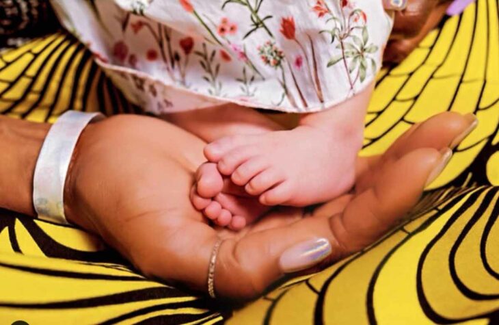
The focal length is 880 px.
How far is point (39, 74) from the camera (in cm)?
53.4
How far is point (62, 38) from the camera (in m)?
0.547
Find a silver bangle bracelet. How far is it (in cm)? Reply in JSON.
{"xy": [57, 164], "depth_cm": 44.0}
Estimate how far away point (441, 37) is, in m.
0.517
